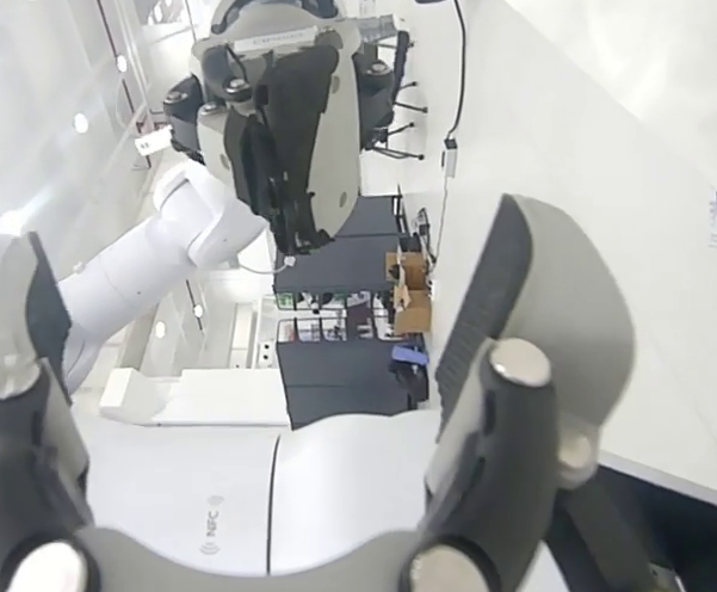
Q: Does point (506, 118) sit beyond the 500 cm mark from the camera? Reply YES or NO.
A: NO
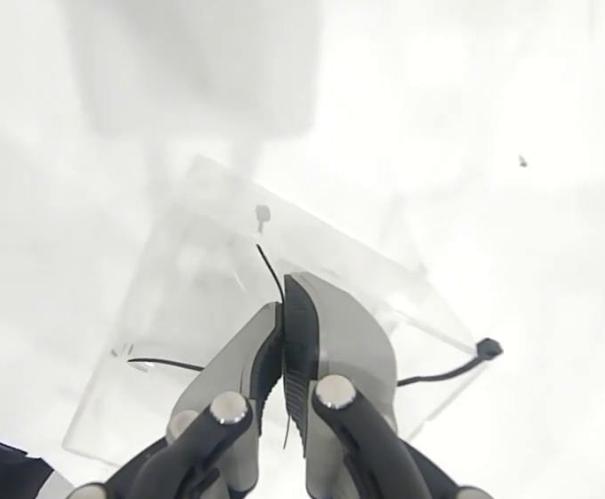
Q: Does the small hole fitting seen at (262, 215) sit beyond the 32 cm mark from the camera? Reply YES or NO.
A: NO
